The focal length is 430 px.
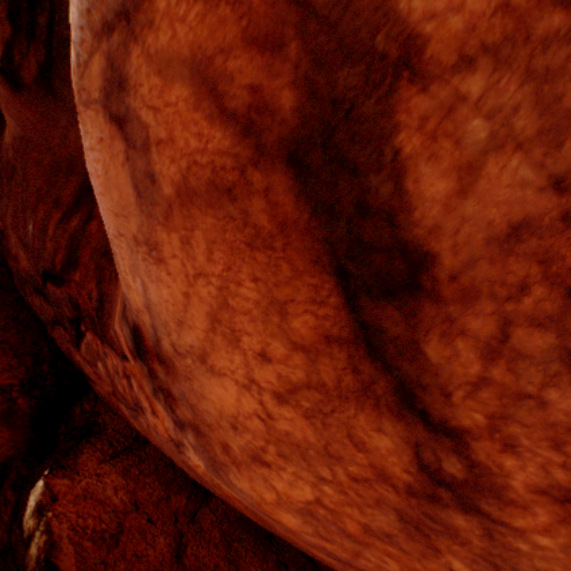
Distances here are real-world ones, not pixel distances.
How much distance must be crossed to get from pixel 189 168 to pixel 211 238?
0.48 metres

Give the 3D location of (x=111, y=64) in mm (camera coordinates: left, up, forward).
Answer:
(1286, 1624, 3083)

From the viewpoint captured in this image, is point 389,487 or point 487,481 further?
point 389,487

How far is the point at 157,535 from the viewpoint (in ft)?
27.0

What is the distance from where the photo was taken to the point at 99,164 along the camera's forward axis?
3.59 metres

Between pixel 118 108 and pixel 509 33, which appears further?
pixel 118 108

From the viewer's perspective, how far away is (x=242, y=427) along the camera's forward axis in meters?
3.73

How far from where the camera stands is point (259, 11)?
238 centimetres

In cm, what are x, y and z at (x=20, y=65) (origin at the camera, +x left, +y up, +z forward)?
(403, 334, 626)

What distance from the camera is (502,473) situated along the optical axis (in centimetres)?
237

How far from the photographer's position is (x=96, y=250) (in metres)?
5.80

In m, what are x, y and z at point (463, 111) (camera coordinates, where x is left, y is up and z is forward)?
(-0.87, 0.86, 2.22)

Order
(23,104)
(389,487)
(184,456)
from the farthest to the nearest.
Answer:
(23,104), (184,456), (389,487)

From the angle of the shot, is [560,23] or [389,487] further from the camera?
[389,487]

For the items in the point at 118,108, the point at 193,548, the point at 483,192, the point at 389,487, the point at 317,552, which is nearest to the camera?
the point at 483,192

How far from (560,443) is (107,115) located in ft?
11.7

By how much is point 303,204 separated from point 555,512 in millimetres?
2034

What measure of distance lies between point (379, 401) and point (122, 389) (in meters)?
4.63

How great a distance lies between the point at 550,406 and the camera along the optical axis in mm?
2051

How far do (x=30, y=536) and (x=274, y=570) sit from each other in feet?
15.3

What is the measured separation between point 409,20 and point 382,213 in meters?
0.97

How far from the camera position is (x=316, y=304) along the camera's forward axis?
2545 millimetres

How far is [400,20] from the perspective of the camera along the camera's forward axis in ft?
7.37
